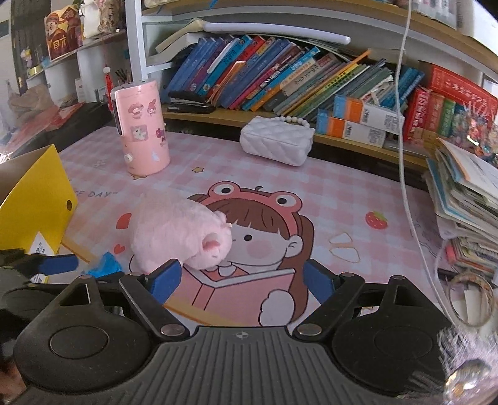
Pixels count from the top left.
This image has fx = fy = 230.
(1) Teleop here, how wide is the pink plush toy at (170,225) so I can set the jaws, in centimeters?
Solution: Maybe 7.0 cm.
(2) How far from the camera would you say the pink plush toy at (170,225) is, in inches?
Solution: 8.1 in or so.
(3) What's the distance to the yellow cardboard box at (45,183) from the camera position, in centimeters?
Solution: 24.1 cm.
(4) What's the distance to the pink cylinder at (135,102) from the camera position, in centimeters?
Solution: Its depth is about 30.8 cm.
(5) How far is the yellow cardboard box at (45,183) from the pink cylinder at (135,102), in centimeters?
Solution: Somewhere around 18.4 cm.
